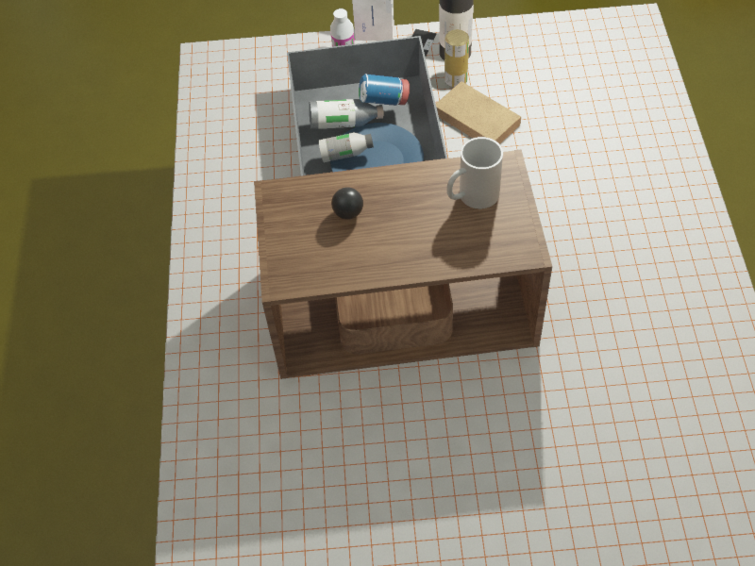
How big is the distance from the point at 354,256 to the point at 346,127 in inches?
23.91

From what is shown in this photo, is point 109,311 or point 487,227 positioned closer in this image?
point 487,227

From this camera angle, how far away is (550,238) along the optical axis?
2143 mm

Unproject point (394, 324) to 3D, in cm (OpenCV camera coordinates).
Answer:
(3.2, 8.1, 202.1)

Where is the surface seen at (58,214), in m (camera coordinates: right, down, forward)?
(-0.923, -0.198, 3.016)

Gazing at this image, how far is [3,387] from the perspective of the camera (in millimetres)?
2696

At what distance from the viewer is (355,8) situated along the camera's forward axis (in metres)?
2.42

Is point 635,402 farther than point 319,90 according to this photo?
No

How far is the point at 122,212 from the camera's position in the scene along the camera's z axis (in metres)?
3.01

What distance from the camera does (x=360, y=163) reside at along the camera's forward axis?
89.42 inches

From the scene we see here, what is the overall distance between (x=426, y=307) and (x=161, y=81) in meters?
1.64

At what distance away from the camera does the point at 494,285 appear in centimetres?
206.7

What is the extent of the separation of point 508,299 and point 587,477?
39.0cm

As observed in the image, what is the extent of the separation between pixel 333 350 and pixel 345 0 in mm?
1837

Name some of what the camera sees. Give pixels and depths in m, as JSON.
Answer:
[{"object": "can", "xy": [456, 58], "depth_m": 2.319}, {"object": "mug", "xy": [477, 179], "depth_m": 1.795}]

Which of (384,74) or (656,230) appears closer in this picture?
(656,230)

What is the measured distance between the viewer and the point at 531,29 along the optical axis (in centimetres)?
249.7

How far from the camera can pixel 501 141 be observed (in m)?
2.29
